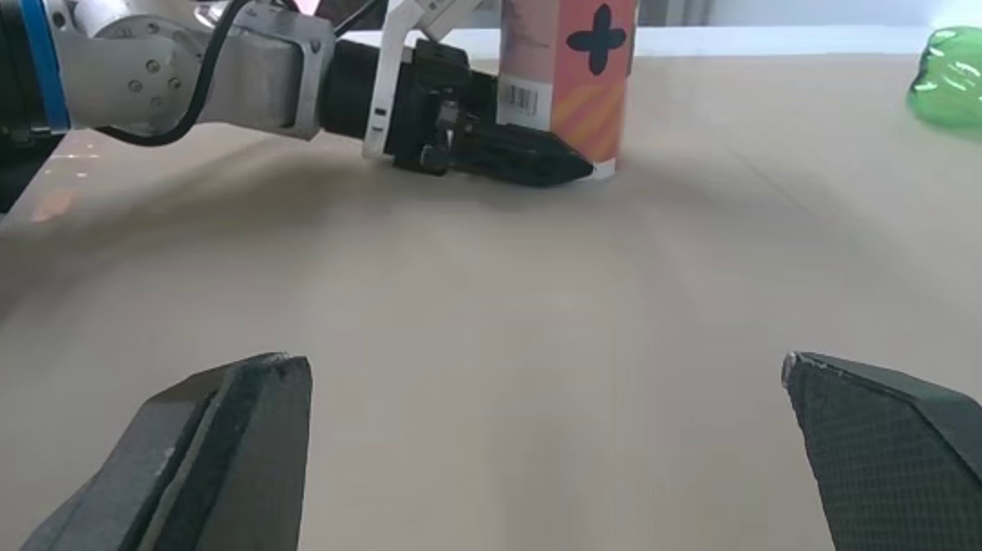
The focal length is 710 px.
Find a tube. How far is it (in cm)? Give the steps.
Position in the image: (566, 6)
Opposite edges: (502, 15), (635, 24)
Span in the image = sqrt((635 - 502)^2 + (24 - 15)^2) = 133 px
Physical span ≈ 6.6 cm
Depth = focal length * physical span / span in the image = 710 * 6.6 / 133 = 35.2 cm
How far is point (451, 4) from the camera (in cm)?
33.7
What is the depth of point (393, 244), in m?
0.315
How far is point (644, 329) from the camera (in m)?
0.268
